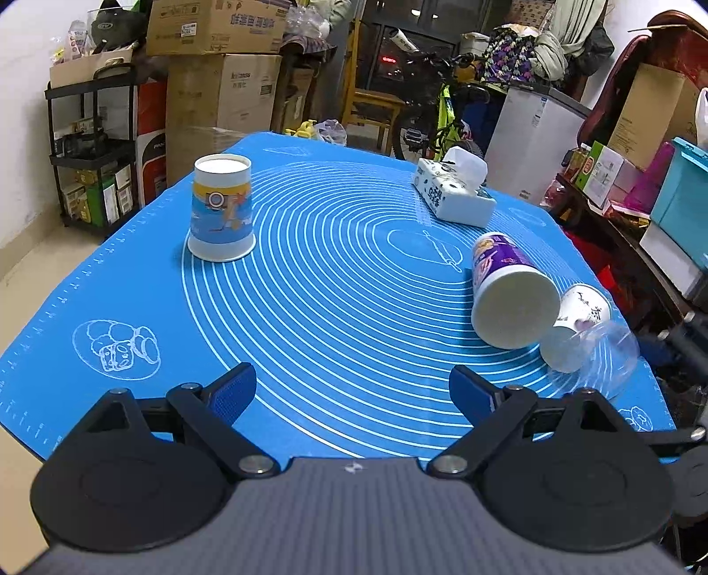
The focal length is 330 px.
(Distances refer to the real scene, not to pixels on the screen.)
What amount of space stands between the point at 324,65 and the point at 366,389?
6.396ft

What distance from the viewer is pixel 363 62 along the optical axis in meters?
2.44

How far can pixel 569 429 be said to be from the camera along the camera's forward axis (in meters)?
0.07

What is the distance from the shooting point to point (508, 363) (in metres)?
0.27

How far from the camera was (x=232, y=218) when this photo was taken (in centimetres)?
26.9

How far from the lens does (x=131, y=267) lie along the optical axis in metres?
0.25

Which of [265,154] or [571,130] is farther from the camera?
[571,130]

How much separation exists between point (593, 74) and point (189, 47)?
2.21 metres

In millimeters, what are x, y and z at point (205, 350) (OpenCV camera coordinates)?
(-104, 42, 211)

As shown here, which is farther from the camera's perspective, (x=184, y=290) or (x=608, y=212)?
(x=608, y=212)

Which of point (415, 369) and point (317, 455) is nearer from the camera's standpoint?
point (317, 455)

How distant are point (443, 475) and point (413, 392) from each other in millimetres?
173

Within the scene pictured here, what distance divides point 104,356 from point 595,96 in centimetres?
239.4

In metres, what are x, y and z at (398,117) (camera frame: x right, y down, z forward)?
(0.245, -0.979, 1.690)

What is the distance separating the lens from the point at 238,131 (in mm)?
1009

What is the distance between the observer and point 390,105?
6.052 ft

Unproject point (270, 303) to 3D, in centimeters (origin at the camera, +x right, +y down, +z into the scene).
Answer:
(-6.8, 1.1, 26.2)

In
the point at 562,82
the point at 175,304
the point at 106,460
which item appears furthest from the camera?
the point at 562,82

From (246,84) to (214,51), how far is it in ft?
0.73

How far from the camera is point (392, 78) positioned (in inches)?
104.29

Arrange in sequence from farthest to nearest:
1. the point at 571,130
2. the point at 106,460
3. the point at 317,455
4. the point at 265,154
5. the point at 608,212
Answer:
the point at 571,130
the point at 608,212
the point at 265,154
the point at 317,455
the point at 106,460

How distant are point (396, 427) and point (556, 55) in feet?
6.97

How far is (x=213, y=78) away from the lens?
0.79m
